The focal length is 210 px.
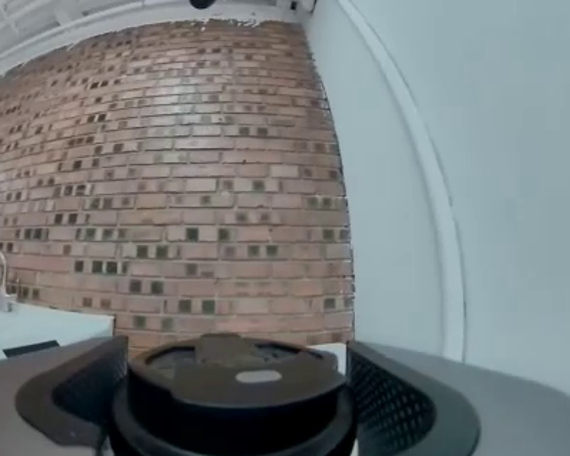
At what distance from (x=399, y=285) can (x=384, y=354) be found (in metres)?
0.58

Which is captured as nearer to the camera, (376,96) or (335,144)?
(376,96)

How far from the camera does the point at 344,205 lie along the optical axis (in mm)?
846

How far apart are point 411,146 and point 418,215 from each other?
0.18 m

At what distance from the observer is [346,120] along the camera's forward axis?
0.82m

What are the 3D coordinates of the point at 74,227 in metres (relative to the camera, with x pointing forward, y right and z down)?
(0.557, -0.759, -0.010)

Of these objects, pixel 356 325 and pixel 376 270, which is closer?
pixel 376 270

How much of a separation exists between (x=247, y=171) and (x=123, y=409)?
782mm

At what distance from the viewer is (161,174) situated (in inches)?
27.19

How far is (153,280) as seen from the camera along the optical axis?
0.61m

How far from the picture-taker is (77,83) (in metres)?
0.68

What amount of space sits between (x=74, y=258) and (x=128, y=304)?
27.9cm

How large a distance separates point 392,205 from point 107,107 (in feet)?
3.88

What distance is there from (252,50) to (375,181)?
3.021ft

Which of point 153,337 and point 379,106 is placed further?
point 379,106

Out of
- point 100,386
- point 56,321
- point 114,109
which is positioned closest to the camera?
point 100,386

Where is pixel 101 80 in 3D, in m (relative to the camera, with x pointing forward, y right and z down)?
(0.716, -0.863, -0.776)

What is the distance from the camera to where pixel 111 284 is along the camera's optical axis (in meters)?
0.56

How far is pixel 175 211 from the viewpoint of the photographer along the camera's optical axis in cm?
67.6

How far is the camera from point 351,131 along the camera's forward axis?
805 millimetres

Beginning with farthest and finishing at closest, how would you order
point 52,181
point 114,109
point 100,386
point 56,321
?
1. point 114,109
2. point 52,181
3. point 56,321
4. point 100,386

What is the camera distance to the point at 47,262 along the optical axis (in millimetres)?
495

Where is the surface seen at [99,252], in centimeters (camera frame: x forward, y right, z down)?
(56.8, -63.5, 8.4)
